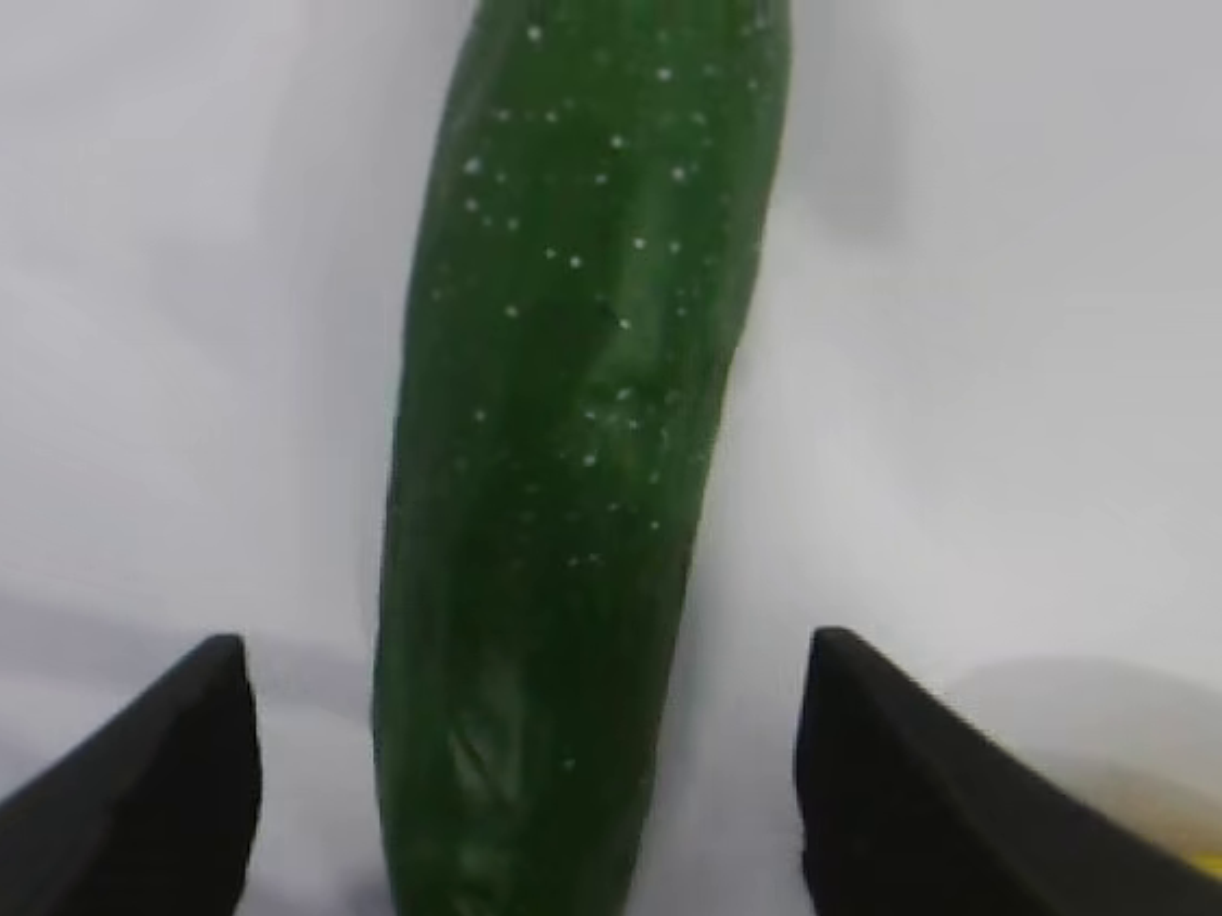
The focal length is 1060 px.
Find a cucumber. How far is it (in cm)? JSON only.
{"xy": [571, 500], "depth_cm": 13.3}
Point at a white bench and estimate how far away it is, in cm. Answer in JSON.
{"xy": [96, 326], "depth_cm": 18.8}
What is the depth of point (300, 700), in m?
0.197
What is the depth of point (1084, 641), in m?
0.167
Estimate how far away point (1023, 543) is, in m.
0.165
